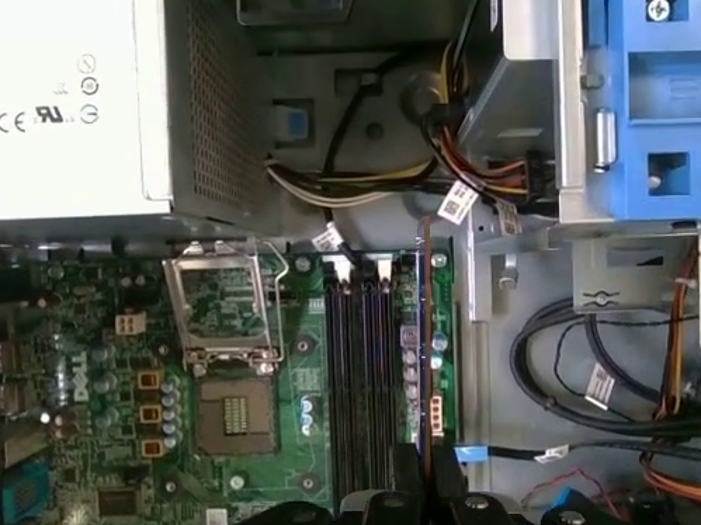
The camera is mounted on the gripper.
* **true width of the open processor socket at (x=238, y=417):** 0.04m
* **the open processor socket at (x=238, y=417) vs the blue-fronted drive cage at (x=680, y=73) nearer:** the blue-fronted drive cage
